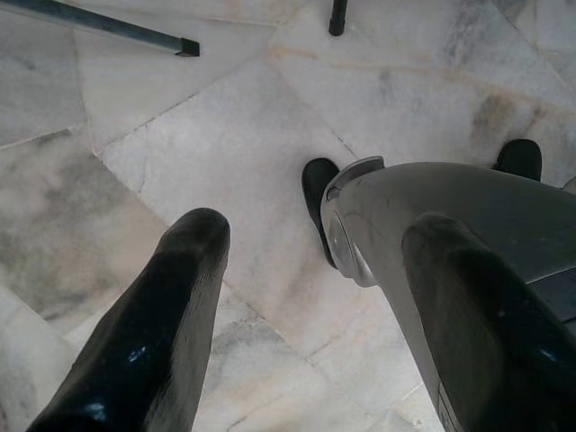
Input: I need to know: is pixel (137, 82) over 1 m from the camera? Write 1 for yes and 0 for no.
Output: 0
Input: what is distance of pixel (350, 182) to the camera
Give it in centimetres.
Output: ~29.4 cm
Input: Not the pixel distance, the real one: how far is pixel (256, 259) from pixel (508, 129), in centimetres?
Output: ~46.4 cm
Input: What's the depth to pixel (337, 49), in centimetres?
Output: ~56.7 cm
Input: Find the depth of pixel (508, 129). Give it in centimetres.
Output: ~58.8 cm
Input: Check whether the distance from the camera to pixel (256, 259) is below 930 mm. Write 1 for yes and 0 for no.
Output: 1
